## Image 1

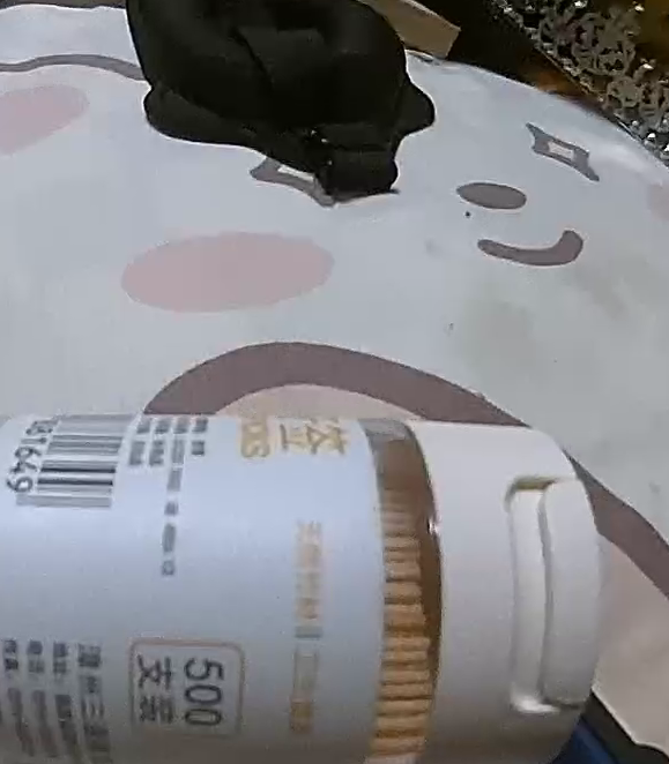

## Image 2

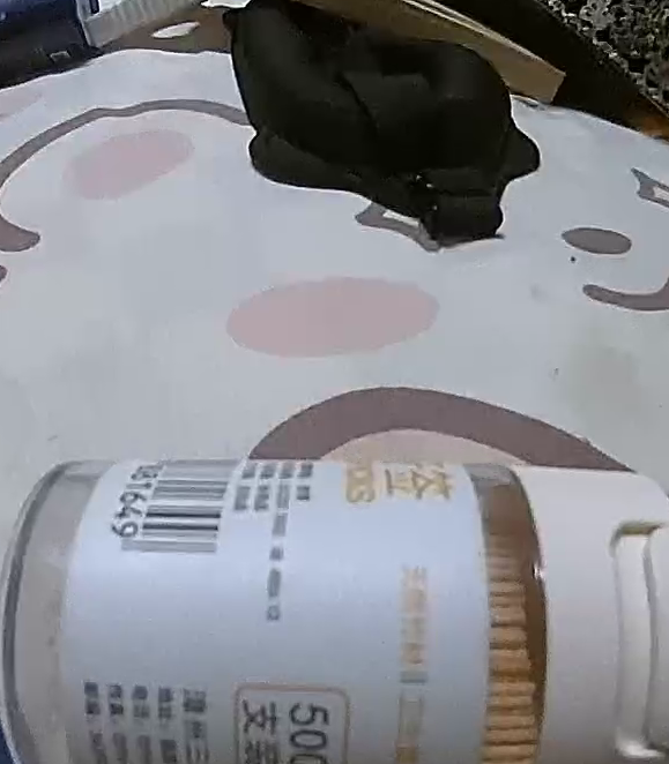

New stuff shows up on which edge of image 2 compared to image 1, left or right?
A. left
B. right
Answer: A
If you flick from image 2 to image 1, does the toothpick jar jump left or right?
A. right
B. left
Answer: B
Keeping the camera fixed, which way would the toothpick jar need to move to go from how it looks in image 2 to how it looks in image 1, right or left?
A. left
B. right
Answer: A
